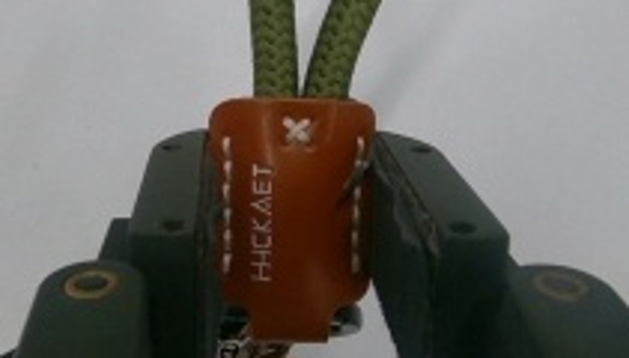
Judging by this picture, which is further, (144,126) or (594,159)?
(594,159)

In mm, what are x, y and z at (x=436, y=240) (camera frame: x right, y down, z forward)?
(15, 7, 80)

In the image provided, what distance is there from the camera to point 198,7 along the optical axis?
0.182 metres

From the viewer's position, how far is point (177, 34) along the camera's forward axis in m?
0.181

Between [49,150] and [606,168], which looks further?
[606,168]

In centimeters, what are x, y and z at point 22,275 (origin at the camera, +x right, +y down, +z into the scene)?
(-7.9, 2.6, 16.8)

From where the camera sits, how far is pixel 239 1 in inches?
7.27

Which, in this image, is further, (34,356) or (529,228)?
(529,228)

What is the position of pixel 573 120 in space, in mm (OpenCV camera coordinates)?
(76, -17, 201)

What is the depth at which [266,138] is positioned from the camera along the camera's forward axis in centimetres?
9.5

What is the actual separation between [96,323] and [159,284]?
0.011 metres

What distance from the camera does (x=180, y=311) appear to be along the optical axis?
3.01 inches

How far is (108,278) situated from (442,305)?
0.040m

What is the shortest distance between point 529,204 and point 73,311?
156mm

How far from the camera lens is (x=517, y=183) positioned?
19.6 centimetres

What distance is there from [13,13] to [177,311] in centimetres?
13.2

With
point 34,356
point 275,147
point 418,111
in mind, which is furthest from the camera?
point 418,111

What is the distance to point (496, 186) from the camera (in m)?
0.195

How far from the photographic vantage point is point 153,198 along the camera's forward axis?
0.083m

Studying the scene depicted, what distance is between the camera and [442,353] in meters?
0.081

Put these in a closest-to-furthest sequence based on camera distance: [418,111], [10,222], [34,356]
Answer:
[34,356]
[10,222]
[418,111]

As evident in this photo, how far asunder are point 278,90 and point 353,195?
1.9 centimetres

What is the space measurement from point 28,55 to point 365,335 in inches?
4.81
